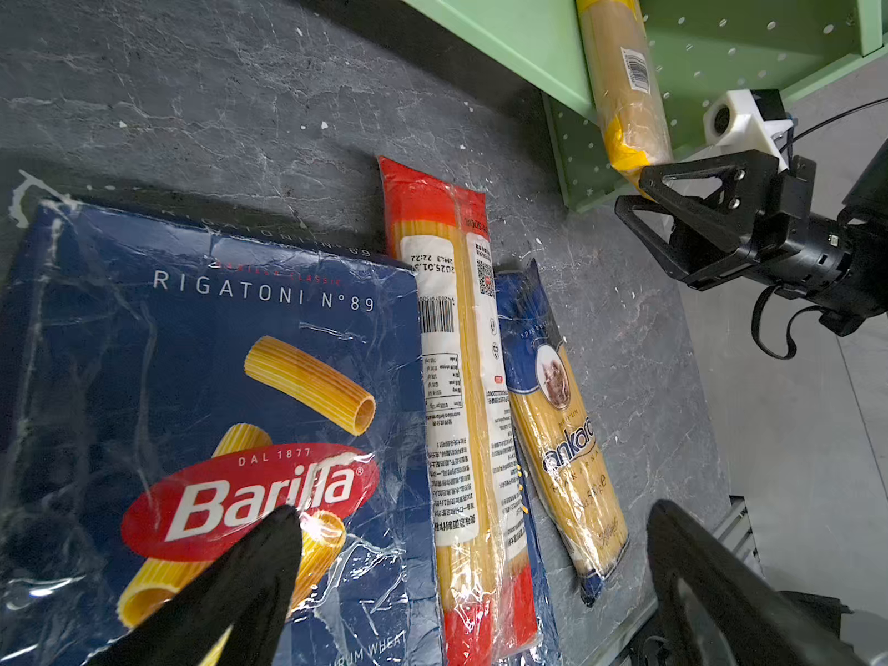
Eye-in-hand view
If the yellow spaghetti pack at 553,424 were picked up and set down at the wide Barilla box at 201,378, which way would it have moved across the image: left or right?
Left
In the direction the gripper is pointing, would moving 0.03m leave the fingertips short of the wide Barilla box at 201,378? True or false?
True
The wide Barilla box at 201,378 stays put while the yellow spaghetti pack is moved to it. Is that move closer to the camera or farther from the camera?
Closer
